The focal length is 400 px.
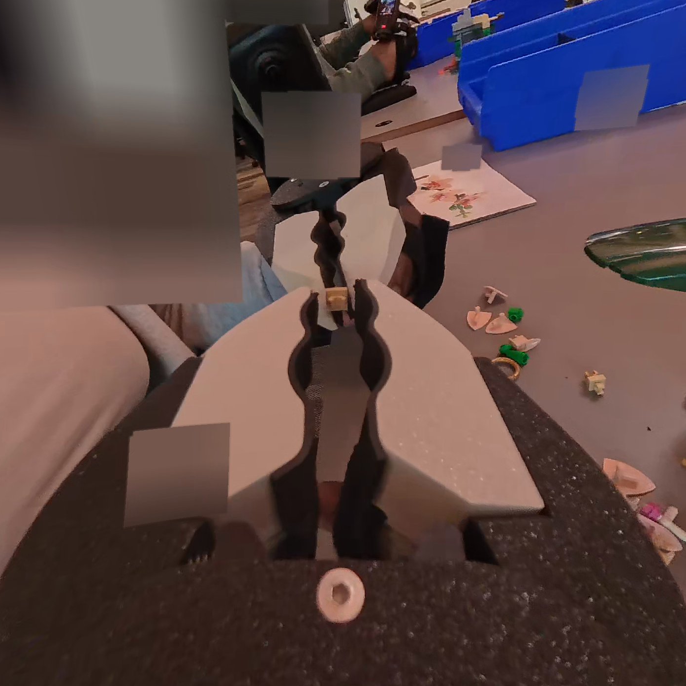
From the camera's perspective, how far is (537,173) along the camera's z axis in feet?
1.397

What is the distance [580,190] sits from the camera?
1.217ft

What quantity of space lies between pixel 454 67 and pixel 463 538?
1234 millimetres

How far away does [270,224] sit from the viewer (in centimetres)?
21.9

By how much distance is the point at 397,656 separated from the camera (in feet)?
0.152

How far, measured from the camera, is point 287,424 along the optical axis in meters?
0.078

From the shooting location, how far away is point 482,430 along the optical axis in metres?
0.077

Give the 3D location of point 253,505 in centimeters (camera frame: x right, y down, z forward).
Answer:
(-1.5, 2.6, 6.7)

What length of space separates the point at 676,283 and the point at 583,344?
0.424 feet

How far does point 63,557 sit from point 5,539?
0.616 ft

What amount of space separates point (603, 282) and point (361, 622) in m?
0.292

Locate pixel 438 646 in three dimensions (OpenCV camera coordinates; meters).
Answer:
(0.011, 0.034, 0.047)

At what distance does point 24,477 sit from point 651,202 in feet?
1.549

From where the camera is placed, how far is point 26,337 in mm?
230

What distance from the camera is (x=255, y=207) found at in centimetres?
116.3

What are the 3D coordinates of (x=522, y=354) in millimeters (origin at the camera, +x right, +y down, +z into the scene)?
(107, 5, 236)

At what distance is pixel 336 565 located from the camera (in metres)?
0.054

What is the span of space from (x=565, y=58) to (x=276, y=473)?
55.1 centimetres
